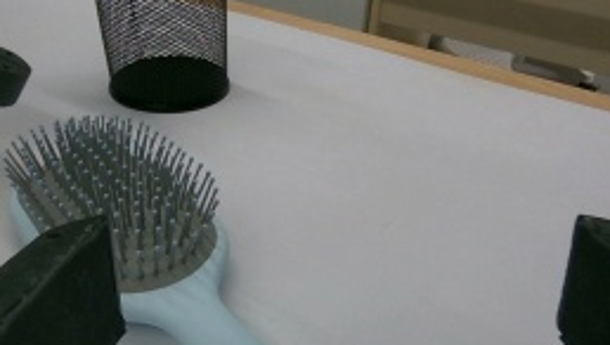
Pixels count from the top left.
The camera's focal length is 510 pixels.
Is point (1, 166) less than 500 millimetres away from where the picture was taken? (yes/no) Yes.
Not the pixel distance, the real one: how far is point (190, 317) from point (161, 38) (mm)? 194 millimetres.
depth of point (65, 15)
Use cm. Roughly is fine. 49 centimetres.
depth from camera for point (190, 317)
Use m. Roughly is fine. 0.18 metres.
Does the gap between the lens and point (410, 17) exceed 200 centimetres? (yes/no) No.
